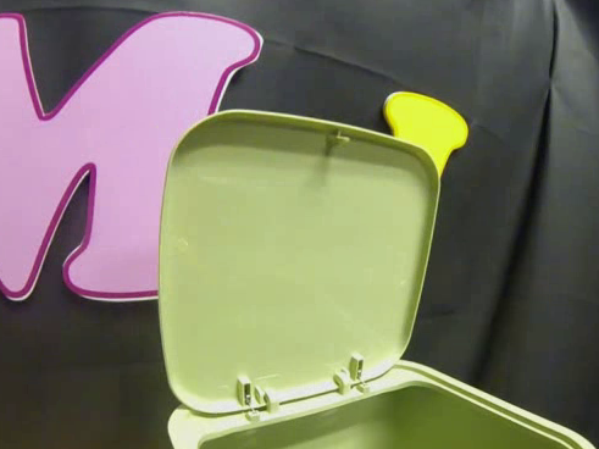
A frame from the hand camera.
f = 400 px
Relative to the camera, the spot at (555, 354) is deeper than the spot at (375, 86) by 164 millimeters.
In this image, the depth of the spot at (287, 154) is roughly 220 millimeters.
The camera's distance to the spot at (550, 267) comes out to 639 millimeters.
In camera coordinates, the spot at (526, 50) has a depth of 611 millimeters.
The distance between the lens and the spot at (589, 273) is 577 millimeters.
